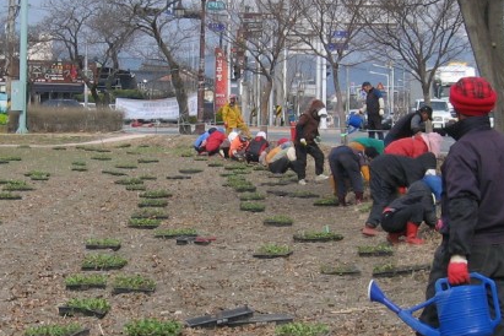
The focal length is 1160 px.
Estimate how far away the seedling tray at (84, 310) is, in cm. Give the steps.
Edge pixels: (58, 309), (110, 309)
Real span ≈ 40.2 cm
Span in the image = 110 − 58 = 52 px
Depth = focal length × real span / span in the image = 1160 × 40.2 / 52 = 896.8 cm
